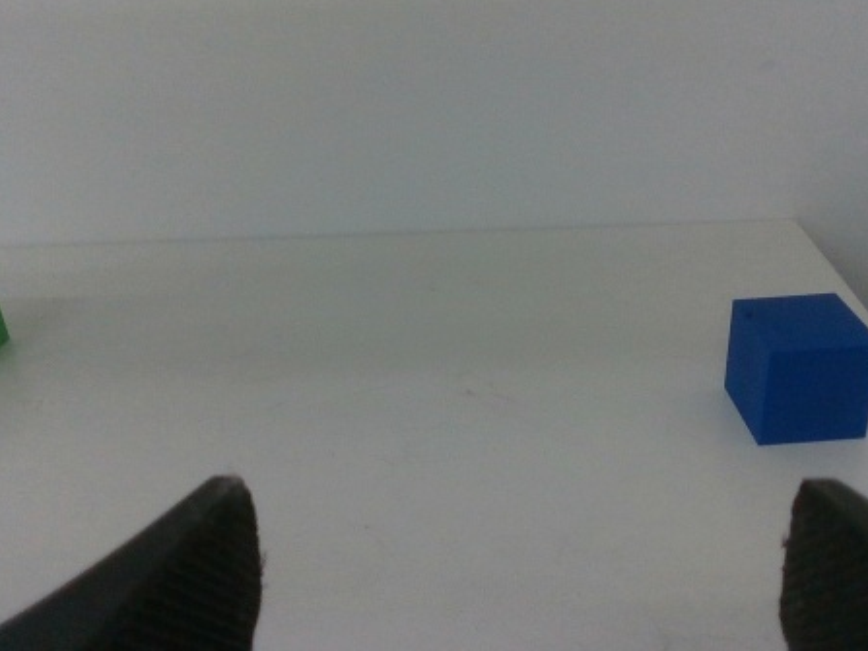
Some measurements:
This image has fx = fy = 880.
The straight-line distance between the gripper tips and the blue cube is 30 centimetres.
